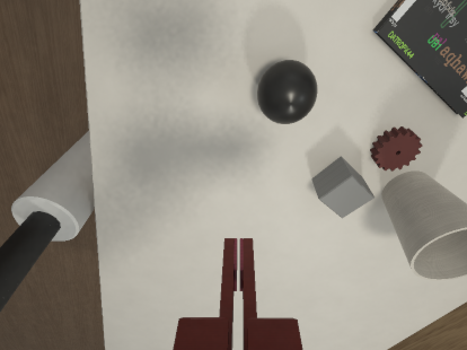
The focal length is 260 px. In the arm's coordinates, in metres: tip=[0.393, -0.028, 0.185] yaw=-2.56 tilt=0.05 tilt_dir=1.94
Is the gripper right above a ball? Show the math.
Ball: at (287, 92)
Where the gripper would land: (241, 86)
Offset right in the image ≈ 0.039 m
Offset up in the image ≈ 0.012 m, ignoring height (the point only appears below the landing spot because of the viewpoint)
Image right, in the arm's axes = (cos(yaw), sin(yaw)) = (cos(-2.56), sin(-2.56)) = (-0.836, -0.549)
Image up, in the arm's axes = (-sin(yaw), cos(yaw)) = (0.549, -0.836)
Move = offset right × image right + offset up × image up = 0.039 × (-0.836, -0.549) + 0.012 × (0.549, -0.836) = (-0.026, -0.031) m
New position = tip + move = (0.393, -0.028) + (-0.026, -0.031) = (0.367, -0.059) m
Distance to move = √((-0.026)² + (-0.031)²) = 0.040 m
Lined up (within 0.02 m)? 0.040 ≥ 0.02, so no
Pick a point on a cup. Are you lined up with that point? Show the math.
Cup: at (435, 218)
Where the gripper would land: (241, 86)
Offset right in the image ≈ 0.199 m
Offset up in the image ≈ -0.099 m
Image right, in the arm's axes = (cos(yaw), sin(yaw)) = (cos(-2.56), sin(-2.56)) = (-0.836, -0.549)
Image up, in the arm's axes = (-sin(yaw), cos(yaw)) = (0.549, -0.836)
Move = offset right × image right + offset up × image up = 0.199 × (-0.836, -0.549) + (-0.099) × (0.549, -0.836) = (-0.221, -0.026) m
New position = tip + move = (0.393, -0.028) + (-0.221, -0.026) = (0.172, -0.054) m
Distance to move = √((-0.221)² + (-0.026)²) = 0.223 m
Lined up (within 0.02 m)? 0.223 ≥ 0.02, so no
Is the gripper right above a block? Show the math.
Block: at (342, 187)
Where the gripper would land: (241, 86)
Offset right in the image ≈ 0.117 m
Offset up in the image ≈ -0.096 m
Image right, in the arm's axes = (cos(yaw), sin(yaw)) = (cos(-2.56), sin(-2.56)) = (-0.836, -0.549)
Image up, in the arm's axes = (-sin(yaw), cos(yaw)) = (0.549, -0.836)
Move = offset right × image right + offset up × image up = 0.117 × (-0.836, -0.549) + (-0.096) × (0.549, -0.836) = (-0.151, 0.016) m
New position = tip + move = (0.393, -0.028) + (-0.151, 0.016) = (0.242, -0.012) m
Distance to move = √((-0.151)² + 0.016²) = 0.152 m
Lined up (within 0.02 m)? 0.152 ≥ 0.02, so no
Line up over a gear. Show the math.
Gear: at (395, 148)
Where the gripper would land: (241, 86)
Offset right in the image ≈ 0.177 m
Offset up in the image ≈ -0.061 m
Image right, in the arm's axes = (cos(yaw), sin(yaw)) = (cos(-2.56), sin(-2.56)) = (-0.836, -0.549)
Image up, in the arm's axes = (-sin(yaw), cos(yaw)) = (0.549, -0.836)
Move = offset right × image right + offset up × image up = 0.177 × (-0.836, -0.549) + (-0.061) × (0.549, -0.836) = (-0.181, -0.046) m
New position = tip + move = (0.393, -0.028) + (-0.181, -0.046) = (0.212, -0.074) m
Distance to move = √((-0.181)² + (-0.046)²) = 0.187 m
Lined up before the move (within 0.02 m)? 0.187 ≥ 0.02, so no
